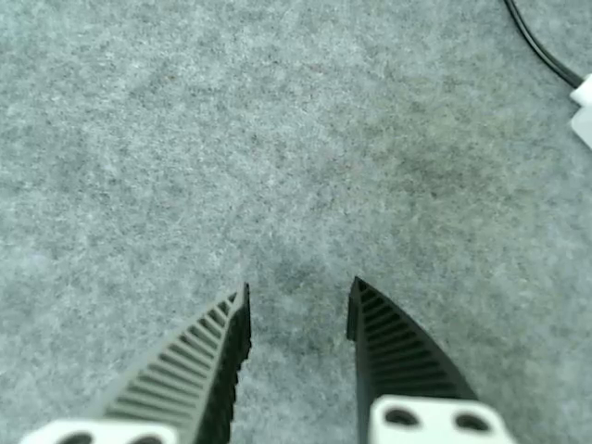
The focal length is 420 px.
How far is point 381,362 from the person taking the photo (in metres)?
0.095

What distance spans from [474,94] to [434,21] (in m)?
0.034

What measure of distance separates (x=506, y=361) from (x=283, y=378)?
0.086 m

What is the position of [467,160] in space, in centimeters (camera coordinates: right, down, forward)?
(6.9, -2.5, 17.0)

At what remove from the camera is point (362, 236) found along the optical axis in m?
0.161

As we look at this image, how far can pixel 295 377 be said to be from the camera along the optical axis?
0.152m

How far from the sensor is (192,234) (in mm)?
154

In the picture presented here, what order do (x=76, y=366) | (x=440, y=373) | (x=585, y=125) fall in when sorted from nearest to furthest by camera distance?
(x=440, y=373)
(x=76, y=366)
(x=585, y=125)

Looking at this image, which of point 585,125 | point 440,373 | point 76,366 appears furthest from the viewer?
point 585,125

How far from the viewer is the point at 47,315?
0.478 ft

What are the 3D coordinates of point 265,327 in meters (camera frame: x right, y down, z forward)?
(-0.011, 0.039, 0.153)

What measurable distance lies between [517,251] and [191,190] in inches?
5.11

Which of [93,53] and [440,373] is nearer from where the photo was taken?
[440,373]

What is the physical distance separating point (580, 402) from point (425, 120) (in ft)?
0.415

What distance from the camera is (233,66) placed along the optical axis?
0.163 metres

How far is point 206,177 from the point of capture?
0.515 feet

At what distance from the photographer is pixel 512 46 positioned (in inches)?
7.02

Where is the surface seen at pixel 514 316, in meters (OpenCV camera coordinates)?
(0.085, 0.037, 0.164)

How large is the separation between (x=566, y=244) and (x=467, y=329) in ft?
0.180

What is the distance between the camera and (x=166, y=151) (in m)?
0.156

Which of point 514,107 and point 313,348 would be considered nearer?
point 313,348

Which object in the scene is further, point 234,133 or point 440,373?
point 234,133

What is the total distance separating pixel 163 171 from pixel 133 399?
0.303 ft
